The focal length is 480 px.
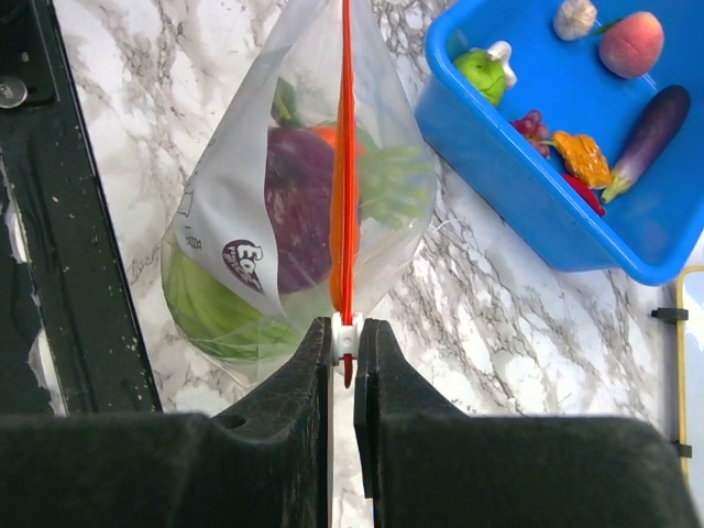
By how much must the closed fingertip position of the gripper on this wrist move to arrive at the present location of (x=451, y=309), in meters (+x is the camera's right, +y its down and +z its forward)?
(0.100, 0.027, 0.329)

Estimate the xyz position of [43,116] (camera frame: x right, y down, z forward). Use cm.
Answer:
(-26.4, -12.7, 41.8)

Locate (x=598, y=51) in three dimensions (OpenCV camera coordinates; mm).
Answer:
(319, -275, 597)

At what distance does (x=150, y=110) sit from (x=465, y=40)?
1.008 feet

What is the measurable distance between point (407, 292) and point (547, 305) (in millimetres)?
164

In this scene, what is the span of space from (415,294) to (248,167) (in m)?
0.32

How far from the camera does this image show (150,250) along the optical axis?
1.367 feet

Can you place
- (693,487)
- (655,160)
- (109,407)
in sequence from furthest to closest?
1. (655,160)
2. (693,487)
3. (109,407)

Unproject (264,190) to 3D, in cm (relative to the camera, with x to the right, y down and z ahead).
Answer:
(-3.1, -2.6, 17.5)

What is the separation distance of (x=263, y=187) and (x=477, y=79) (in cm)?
36.7

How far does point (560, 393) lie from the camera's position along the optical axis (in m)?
0.49

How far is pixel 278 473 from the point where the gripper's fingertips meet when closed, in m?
0.10

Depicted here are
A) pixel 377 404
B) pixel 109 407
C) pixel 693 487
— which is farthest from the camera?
pixel 693 487

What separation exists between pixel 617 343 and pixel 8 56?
2.164ft

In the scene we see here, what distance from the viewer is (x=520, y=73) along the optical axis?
566 mm

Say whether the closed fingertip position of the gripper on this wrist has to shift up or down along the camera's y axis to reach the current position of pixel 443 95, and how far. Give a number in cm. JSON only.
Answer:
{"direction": "up", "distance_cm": 17.1}

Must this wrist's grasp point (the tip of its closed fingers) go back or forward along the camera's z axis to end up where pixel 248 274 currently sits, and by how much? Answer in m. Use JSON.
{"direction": "forward", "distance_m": 0.028}

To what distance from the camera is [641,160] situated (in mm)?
550

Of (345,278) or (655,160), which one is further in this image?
(655,160)

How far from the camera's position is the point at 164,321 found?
406mm

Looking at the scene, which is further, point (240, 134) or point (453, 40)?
point (453, 40)

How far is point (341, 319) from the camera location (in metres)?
0.14

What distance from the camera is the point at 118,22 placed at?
1.488 feet

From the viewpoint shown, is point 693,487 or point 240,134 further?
point 693,487

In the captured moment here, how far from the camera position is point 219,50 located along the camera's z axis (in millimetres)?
474

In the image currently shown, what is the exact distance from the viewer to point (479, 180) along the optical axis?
49.0 centimetres

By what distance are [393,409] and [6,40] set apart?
0.50 metres
